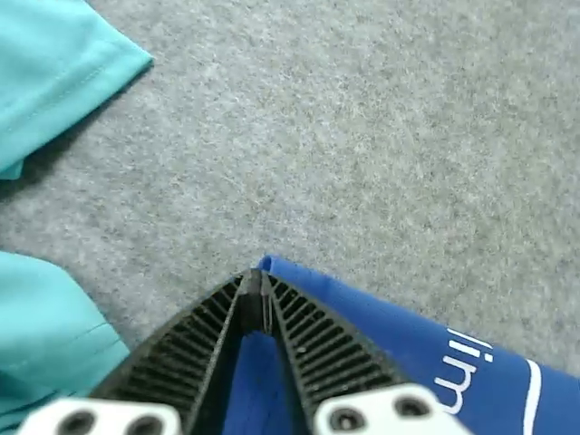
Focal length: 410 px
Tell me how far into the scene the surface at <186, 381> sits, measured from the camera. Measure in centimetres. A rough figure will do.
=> The camera is 9 centimetres from the surface at <186, 381>.
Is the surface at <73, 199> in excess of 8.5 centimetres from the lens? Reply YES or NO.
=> YES
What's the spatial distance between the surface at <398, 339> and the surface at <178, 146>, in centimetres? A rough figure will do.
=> It's about 11 centimetres.
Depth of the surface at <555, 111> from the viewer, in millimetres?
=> Estimated at 216 millimetres.
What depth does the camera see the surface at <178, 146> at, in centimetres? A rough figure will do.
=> 17 centimetres, roughly.
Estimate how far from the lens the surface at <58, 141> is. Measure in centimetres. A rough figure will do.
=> Somewhere near 16 centimetres.
